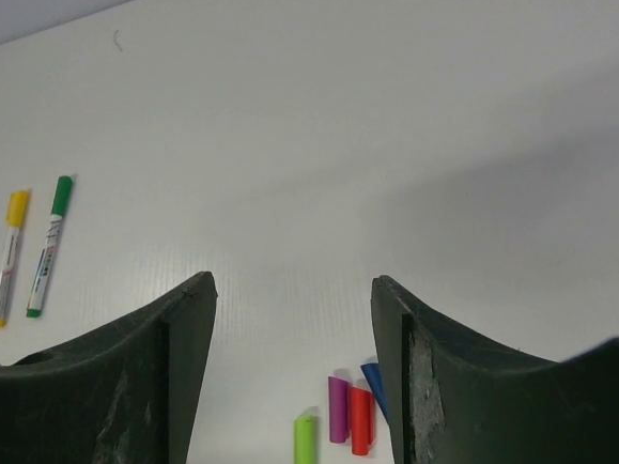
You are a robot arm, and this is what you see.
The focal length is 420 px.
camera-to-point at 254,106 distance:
39.1 cm
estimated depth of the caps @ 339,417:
27.9 cm
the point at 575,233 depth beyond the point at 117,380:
20.6 cm
